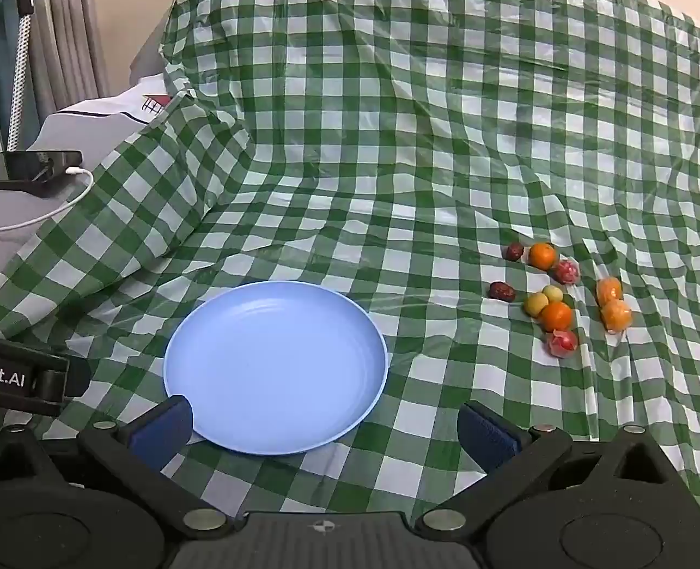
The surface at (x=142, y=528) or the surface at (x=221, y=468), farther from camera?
the surface at (x=221, y=468)
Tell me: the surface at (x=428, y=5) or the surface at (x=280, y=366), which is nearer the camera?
the surface at (x=280, y=366)
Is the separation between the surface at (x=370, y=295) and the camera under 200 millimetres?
no
